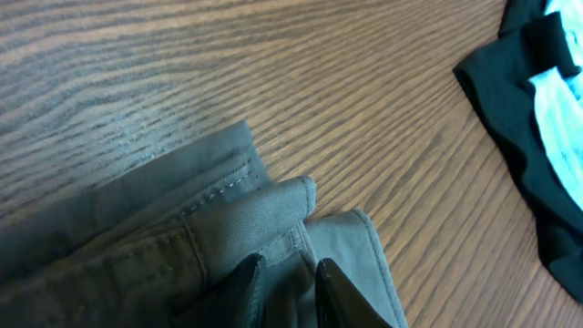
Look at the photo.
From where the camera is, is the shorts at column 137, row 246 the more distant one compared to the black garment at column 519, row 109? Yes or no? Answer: no
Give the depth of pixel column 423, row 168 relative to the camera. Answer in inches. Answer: 6 in
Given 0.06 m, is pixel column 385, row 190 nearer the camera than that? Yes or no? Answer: no
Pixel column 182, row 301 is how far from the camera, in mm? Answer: 89 mm
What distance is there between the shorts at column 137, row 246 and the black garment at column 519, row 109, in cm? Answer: 25 cm
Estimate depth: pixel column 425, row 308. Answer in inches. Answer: 6 in
